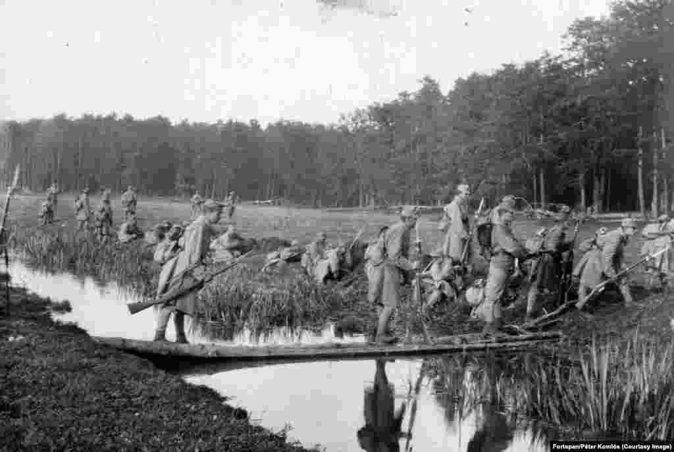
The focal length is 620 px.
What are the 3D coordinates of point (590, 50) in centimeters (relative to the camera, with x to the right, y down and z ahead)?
(865, -597, 2100)

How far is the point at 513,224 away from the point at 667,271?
34.4ft

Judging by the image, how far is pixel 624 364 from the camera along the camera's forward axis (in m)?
7.36

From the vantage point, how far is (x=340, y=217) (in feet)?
146

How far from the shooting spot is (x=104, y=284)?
16.9 metres

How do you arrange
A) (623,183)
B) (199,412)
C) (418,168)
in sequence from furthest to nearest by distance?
(418,168) → (623,183) → (199,412)

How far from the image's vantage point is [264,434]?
5.62 metres

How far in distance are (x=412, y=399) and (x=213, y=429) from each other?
3221 millimetres

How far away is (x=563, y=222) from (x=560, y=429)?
6969 mm

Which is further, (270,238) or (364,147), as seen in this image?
(364,147)

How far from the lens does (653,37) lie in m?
18.7

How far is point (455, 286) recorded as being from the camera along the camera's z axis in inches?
528

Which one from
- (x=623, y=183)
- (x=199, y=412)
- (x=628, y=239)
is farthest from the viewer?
(x=623, y=183)

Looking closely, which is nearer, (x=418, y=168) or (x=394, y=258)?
(x=394, y=258)

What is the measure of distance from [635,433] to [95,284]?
1433cm

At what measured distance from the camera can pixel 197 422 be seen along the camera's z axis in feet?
18.2

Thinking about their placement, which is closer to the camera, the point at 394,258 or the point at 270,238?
the point at 394,258

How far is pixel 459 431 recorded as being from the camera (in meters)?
6.80

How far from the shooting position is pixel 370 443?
21.1ft

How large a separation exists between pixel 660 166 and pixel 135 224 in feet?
62.5

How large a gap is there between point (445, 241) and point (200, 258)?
5926 millimetres

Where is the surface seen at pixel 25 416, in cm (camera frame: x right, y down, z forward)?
(-265, 162, 524)

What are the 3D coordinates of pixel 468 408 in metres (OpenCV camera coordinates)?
(1.59, 2.21, 7.46)
